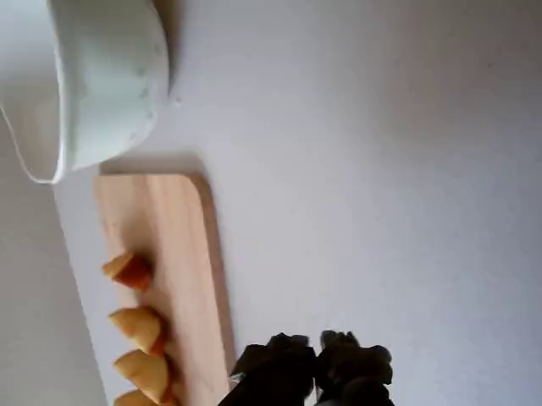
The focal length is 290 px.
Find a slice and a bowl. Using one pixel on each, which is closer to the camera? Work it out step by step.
Slice: at (141, 325), depth ≈ 22.4 cm
Bowl: at (83, 63), depth ≈ 11.0 cm
Depths: 11.0 < 22.4
Closer to the camera: bowl
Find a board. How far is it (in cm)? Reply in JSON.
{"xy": [158, 216], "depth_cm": 18.6}
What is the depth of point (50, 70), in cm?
17.9
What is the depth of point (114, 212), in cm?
23.0
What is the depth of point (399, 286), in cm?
10.3
